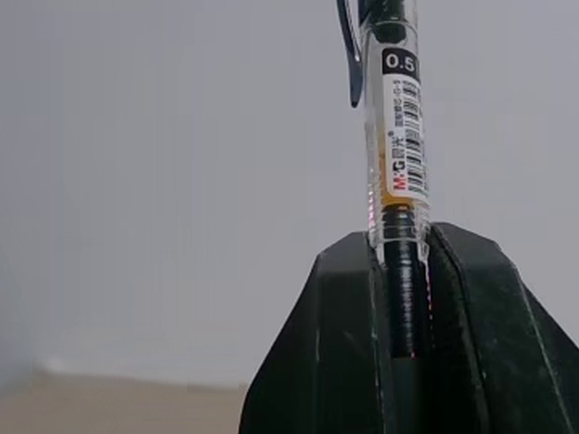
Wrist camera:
Input: How far from point (444, 352) is the pen at (391, 110)?
[a] 3 cm [b] 4 cm [c] 2 cm
Output: b
Input: Range to the pen at (391, 110)?
[a] 10 cm [b] 19 cm
Output: a
Input: how about point (499, 410), is it farther than 4 cm from the camera
[a] Yes [b] No
Output: a
Input: depth of point (384, 168)
[a] 5 cm [b] 10 cm
Output: b
Input: For this image, is the camera closer to point (452, 378) or not, when compared with point (368, 10)?
[a] No [b] Yes
Output: b
Input: Give me the direct distance from point (499, 410) to point (378, 152).
[a] 5 cm [b] 3 cm
Output: a
Input: What depth would a depth sensor at the camera report for point (268, 384)?
[a] 4 cm [b] 7 cm
Output: b
